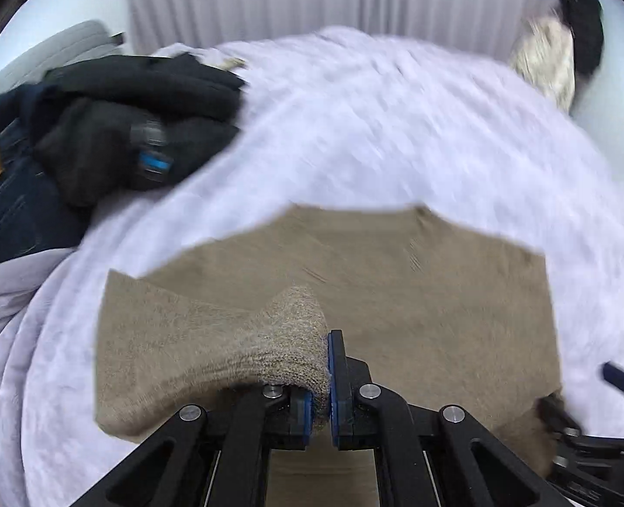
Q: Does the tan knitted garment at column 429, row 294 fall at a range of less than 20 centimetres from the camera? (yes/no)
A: No.
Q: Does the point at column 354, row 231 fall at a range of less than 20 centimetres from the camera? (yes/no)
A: No.
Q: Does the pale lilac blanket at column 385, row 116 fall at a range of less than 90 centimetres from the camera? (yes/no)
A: Yes.
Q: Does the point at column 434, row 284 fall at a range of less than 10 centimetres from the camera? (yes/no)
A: No.
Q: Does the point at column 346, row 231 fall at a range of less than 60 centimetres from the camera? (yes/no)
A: Yes.
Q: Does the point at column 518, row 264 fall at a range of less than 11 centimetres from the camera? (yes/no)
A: No.
